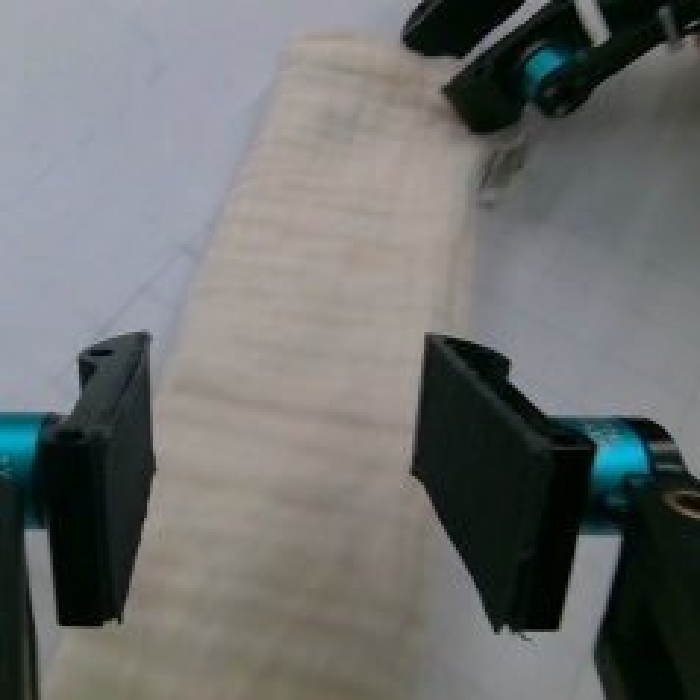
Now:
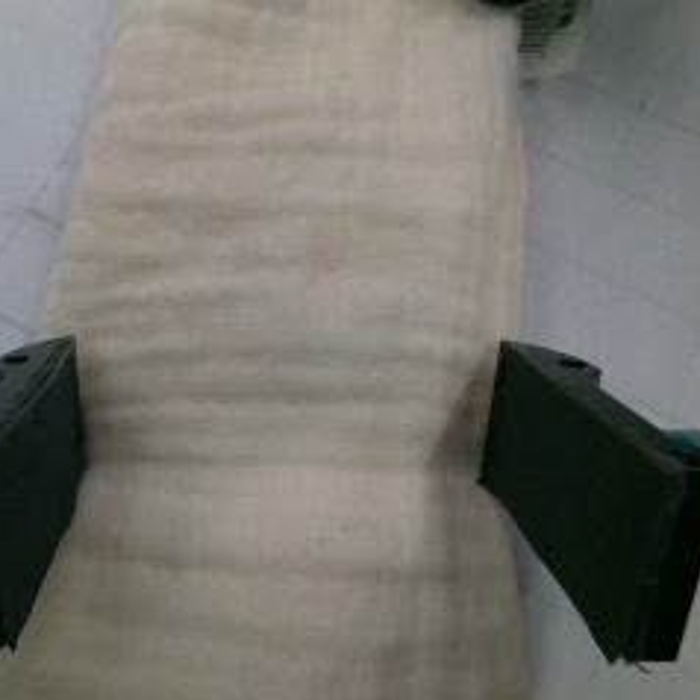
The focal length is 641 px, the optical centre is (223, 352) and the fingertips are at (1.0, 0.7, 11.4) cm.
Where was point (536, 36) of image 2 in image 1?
[502, 182]
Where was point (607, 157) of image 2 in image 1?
[548, 256]
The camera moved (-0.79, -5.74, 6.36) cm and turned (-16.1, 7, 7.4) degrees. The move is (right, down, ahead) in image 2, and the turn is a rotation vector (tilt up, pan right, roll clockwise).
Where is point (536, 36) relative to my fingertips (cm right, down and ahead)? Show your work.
In image 1: (502, 182)
Lens distortion: small
Without the rotation = (502, 182) rotated by (16.1, -7, -7.4) degrees = (405, -53)
Disparity in x = 405 − 536 = -131 px
Pixels from centre = 405 − 223 = 182 px
Depth = (focal length × move right − pixels from centre × move ahead) / disparity = (641 × (-0.79) − 182 × 6.36) / (-131) = (-506.39 − 1157.52) / (-131) = -1663.91 / (-131) = 12.7 cm
Right of the camera = (x − centre x) × depth / focal length = (536 − 223) × 12.7 / 641 = 6.2 cm
Down from the camera = (y − centre y) × depth / focal length = (36 − 352) × 12.7 / 641 = -6.3 cm
Offset = (right, down, depth) − fingertips = (6.2, -6.3, 12.7) − (1.0, 0.7, 11.4) = (5.2, -7.0, 1.3) cm
Would closing now pinch that exact spot? no
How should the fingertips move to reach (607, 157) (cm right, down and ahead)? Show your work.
In image 1: (548, 256)
Lens distortion: small
Without the rotation = (548, 256) rotated by (16.1, -7, -7.4) degrees = (453, 30)
Disparity in x = 453 − 607 = -154 px
Pixels from centre = 453 − 223 = 230 px
Depth = (focal length × move right − pixels from centre × move ahead) / disparity = (641 × (-0.79) − 230 × 6.36) / (-154) = (-506.39 − 1462.8) / (-154) = -1969.19 / (-154) = 12.8 cm
Right of the camera = (x − centre x) × depth / focal length = (607 − 223) × 12.8 / 641 = 7.7 cm
Down from the camera = (y − centre y) × depth / focal length = (157 − 352) × 12.8 / 641 = -3.9 cm
Offset = (right, down, depth) − fingertips = (7.7, -3.9, 12.8) − (1.0, 0.7, 11.4) = (6.7, -4.6, 1.4) cm
Would closing now pinch that exact spot? no
